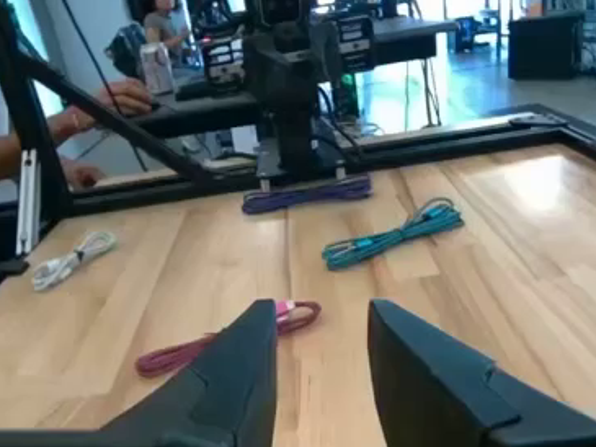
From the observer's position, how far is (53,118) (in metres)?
0.792

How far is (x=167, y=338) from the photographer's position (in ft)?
1.473

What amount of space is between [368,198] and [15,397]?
0.445 metres

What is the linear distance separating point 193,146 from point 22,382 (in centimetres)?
81.1

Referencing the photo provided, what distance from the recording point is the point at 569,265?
0.468 m

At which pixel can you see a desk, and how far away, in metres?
(193, 266), 0.568 metres

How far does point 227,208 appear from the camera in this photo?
2.361 feet

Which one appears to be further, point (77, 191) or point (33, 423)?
point (77, 191)

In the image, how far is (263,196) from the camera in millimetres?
719

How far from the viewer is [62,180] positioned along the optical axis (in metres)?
0.773

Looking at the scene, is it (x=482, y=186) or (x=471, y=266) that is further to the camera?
(x=482, y=186)

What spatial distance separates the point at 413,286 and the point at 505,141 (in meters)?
0.399

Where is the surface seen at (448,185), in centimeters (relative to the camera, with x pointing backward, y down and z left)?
(-67.7, -4.8, -18.9)

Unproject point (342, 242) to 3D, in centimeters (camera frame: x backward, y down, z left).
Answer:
(-56.0, 2.0, -4.6)

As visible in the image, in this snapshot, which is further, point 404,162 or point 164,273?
point 404,162

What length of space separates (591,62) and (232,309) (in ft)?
14.679

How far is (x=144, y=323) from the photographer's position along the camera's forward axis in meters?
0.477

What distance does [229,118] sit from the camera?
114.4 centimetres
